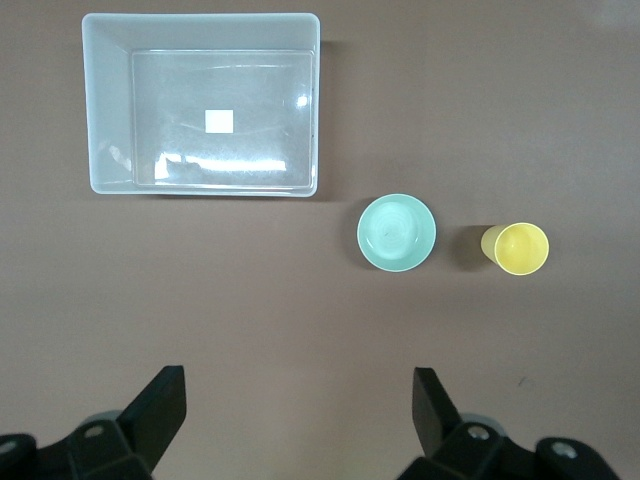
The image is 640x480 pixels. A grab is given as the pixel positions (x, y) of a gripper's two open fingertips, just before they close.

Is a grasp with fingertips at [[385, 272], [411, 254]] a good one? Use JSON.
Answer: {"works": false, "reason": "finger_hits_object"}

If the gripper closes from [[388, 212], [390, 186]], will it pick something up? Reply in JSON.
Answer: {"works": true}

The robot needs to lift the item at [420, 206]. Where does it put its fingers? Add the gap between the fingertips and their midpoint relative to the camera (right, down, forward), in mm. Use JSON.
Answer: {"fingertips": [[405, 212], [417, 193]], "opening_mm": 35, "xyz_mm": [140, -66, 619]}

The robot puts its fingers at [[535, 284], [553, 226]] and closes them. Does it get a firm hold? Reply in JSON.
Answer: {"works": false, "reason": "slips"}

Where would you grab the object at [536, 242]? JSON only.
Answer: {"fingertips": [[497, 272], [516, 217]]}

